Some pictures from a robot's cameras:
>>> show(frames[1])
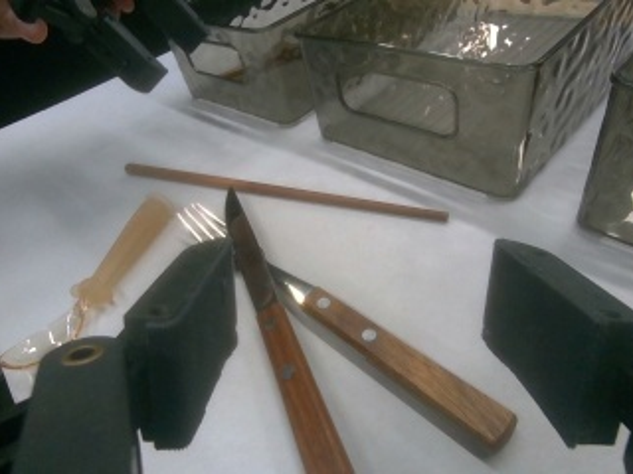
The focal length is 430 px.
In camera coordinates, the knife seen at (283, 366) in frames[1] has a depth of 18 cm.
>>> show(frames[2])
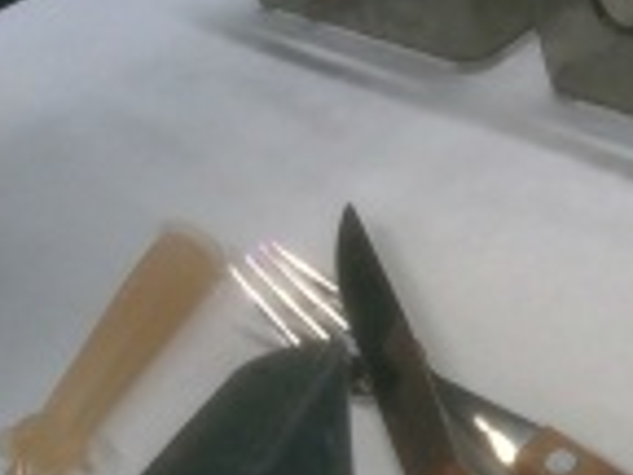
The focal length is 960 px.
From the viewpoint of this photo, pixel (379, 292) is 25 cm away.
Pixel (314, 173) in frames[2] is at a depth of 32 cm.
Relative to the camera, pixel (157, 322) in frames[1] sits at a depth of 7 cm.
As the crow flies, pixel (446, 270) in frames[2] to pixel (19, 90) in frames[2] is 26 cm.
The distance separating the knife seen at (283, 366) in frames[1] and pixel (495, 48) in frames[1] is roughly 34 cm.
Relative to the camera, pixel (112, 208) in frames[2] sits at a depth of 35 cm.
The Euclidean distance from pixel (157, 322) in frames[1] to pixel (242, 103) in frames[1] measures 33 cm.
